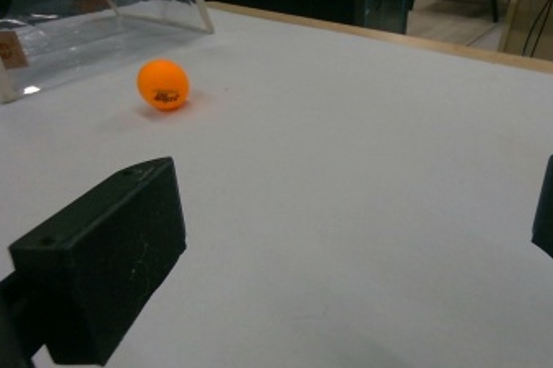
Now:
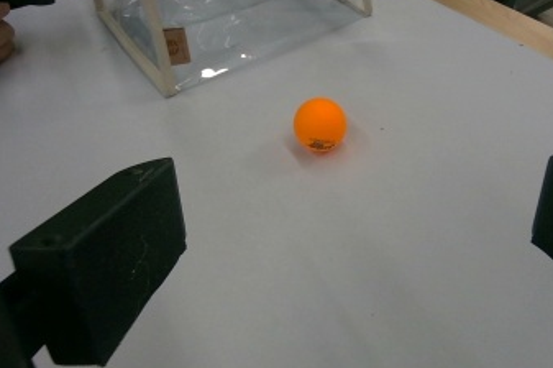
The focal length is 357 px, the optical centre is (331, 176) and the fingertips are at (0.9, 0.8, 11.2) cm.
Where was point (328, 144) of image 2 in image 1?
[172, 95]
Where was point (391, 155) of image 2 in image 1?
[235, 102]
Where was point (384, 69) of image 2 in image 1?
[227, 59]
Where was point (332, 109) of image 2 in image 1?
[173, 66]
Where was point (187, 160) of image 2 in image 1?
[29, 139]
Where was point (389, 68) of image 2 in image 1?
[232, 57]
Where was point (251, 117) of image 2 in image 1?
[100, 102]
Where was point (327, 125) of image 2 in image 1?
[169, 77]
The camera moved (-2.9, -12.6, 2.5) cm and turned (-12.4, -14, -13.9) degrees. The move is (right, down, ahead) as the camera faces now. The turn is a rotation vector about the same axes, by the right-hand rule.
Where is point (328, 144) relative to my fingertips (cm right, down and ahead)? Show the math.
In image 1: (172, 95)
Lens distortion: small
Without the rotation = (172, 95) rotated by (12.4, 14, 13.9) degrees = (292, -9)
Parallax in y = -9 − 144 = -153 px
Pixels from centre = -9 − 176 = -185 px
Depth = (focal length × move down − pixels from centre × move ahead) / parallax = (357 × (-12.6) − (-185) × 2.5) / (-153) = (-4498.2 − (-462.5)) / (-153) = -4035.7 / (-153) = 26.4 cm
Right of the camera = (x − centre x) × depth / focal length = (328 − 331) × 26.4 / 357 = -0.2 cm
Down from the camera = (y − centre y) × depth / focal length = (144 − 176) × 26.4 / 357 = -2.4 cm
Offset = (right, down, depth) − fingertips = (-0.2, -2.4, 26.4) − (0.9, 0.8, 11.2) = (-1.1, -3.2, 15.2) cm
Between the fingers? no
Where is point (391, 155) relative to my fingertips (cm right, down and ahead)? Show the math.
In image 1: (235, 102)
Lens distortion: small
Without the rotation = (235, 102) rotated by (12.4, 14, 13.9) degrees = (351, 8)
Parallax in y = 8 − 155 = -147 px
Pixels from centre = 8 − 176 = -168 px
Depth = (focal length × move down − pixels from centre × move ahead) / parallax = (357 × (-12.6) − (-168) × 2.5) / (-147) = (-4498.2 − (-420)) / (-147) = -4078.2 / (-147) = 27.7 cm
Right of the camera = (x − centre x) × depth / focal length = (391 − 331) × 27.7 / 357 = 4.7 cm
Down from the camera = (y − centre y) × depth / focal length = (155 − 176) × 27.7 / 357 = -1.6 cm
Offset = (right, down, depth) − fingertips = (4.7, -1.6, 27.7) − (0.9, 0.8, 11.2) = (3.8, -2.4, 16.5) cm
Between the fingers? no
